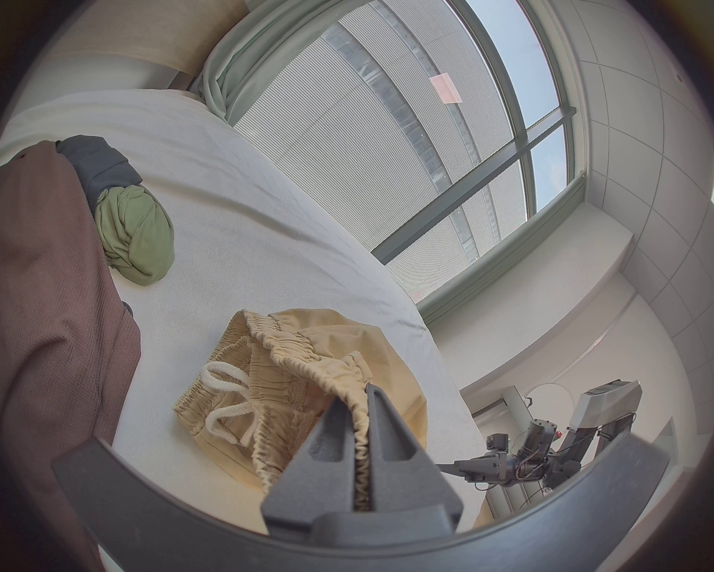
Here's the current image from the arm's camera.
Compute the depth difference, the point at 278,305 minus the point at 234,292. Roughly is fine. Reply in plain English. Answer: by 6 centimeters
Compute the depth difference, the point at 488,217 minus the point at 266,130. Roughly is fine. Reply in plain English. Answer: by 65 centimeters
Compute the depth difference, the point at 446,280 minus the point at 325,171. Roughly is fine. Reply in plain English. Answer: by 79 centimeters
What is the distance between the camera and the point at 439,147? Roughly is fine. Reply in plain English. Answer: 107 centimeters, roughly.
